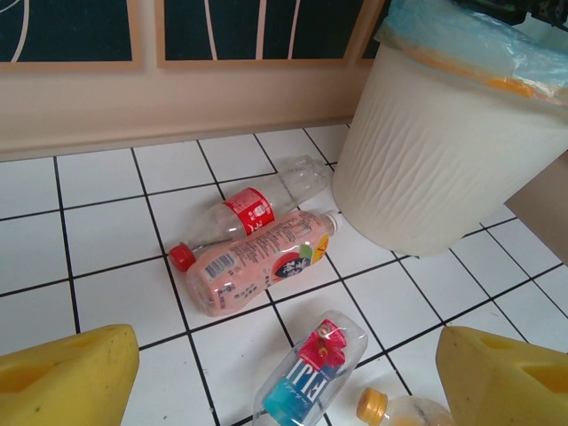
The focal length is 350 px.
gripper line to the orange-capped bottle at (382, 411), vertical (wrist cam) (centimetres): down by 23.0
range to the cream bin at (444, 151) from gripper tips (centimetres): 33.1
the orange-capped bottle at (382, 411) lateral side: right
fingertips to the orange-capped bottle at (382, 411) along approach axis (centimetres): 13.7
